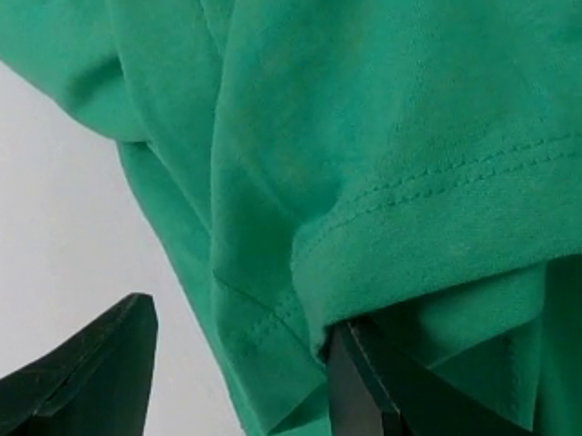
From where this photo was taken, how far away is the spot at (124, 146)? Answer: 215 mm
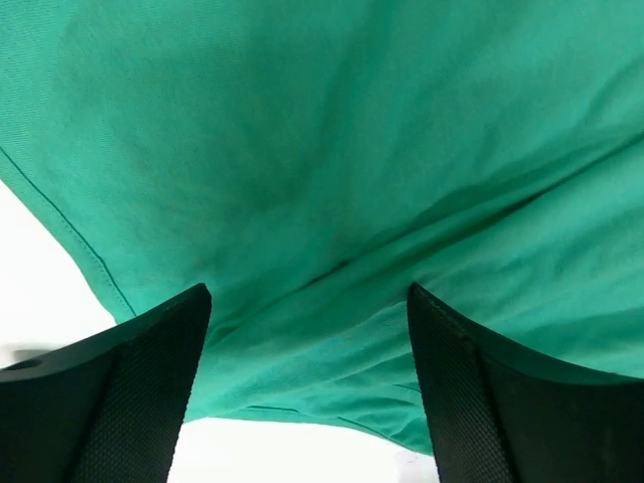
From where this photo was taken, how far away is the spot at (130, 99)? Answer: 118 mm
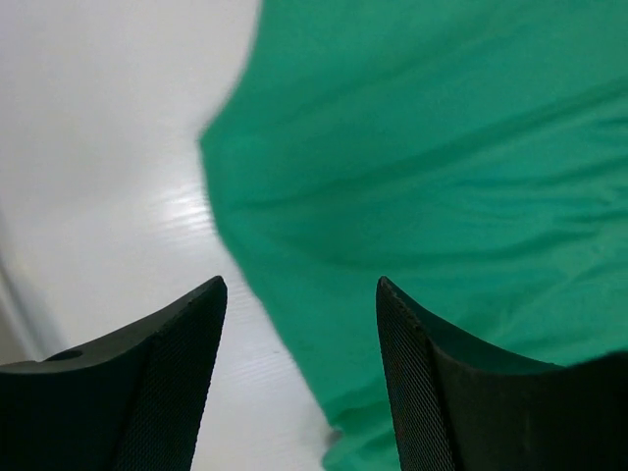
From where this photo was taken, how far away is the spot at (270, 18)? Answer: 245 mm
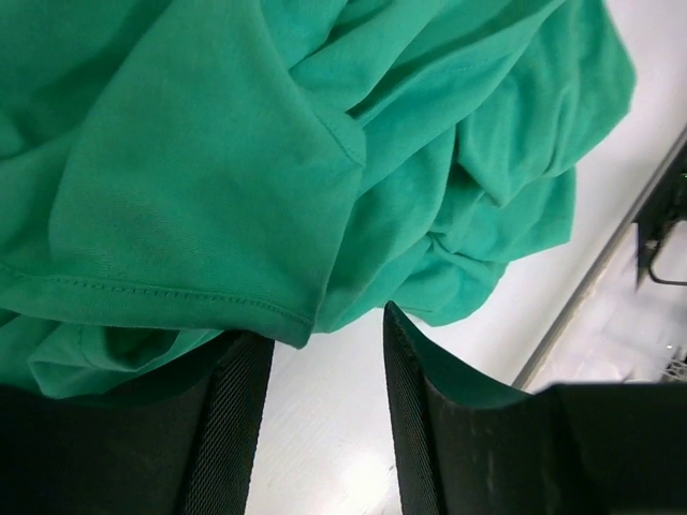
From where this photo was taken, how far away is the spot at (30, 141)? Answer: 89 mm
